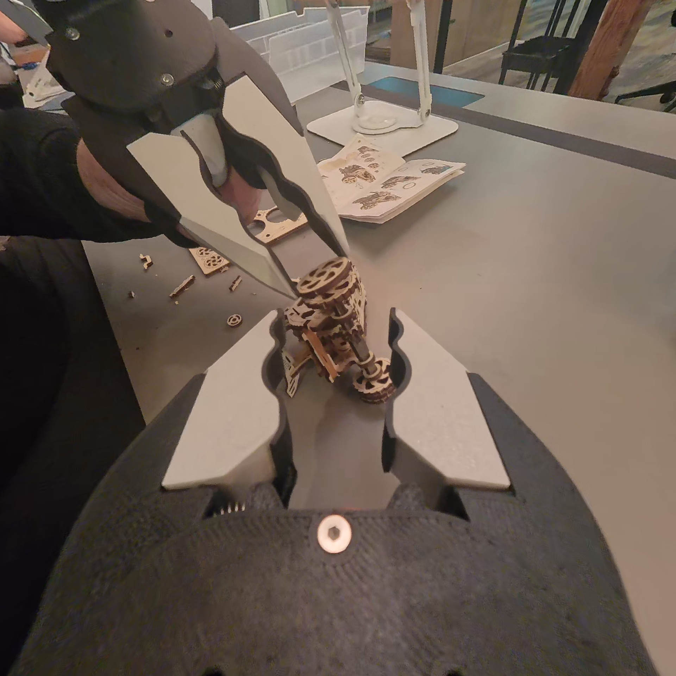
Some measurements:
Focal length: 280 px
How far does the grey table at (512, 292) lie from the point of view of this shot? Answer in cm.

24.5 cm.

Tell me: the pale laser-cut wooden buggy model at (335, 329) or the open instruction booklet at (387, 182), which is nearer the camera?

Should be the pale laser-cut wooden buggy model.

Compared with the point at (454, 51), is the point at (197, 362) closer to the camera?

yep

Estimate how far from the lens the point at (259, 514) is. Answer in cm.

I'd say 5.2 cm.

Farther one, the point at (158, 62) or the point at (145, 261)?

The farther one is the point at (145, 261).

